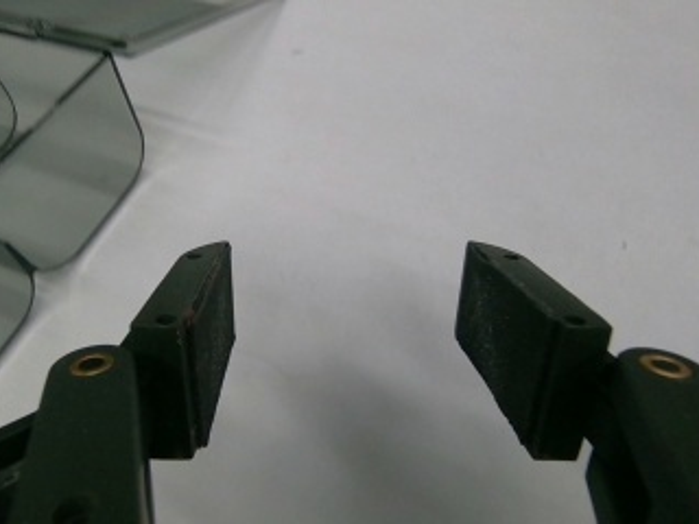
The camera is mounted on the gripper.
What's the z-distance of point (400, 420) from the camera? Roughly is fine. 13 centimetres
Which object has the greater depth, point (461, 431) or point (217, 33)? point (217, 33)
Which is further off, point (204, 99) or point (258, 448)? point (204, 99)
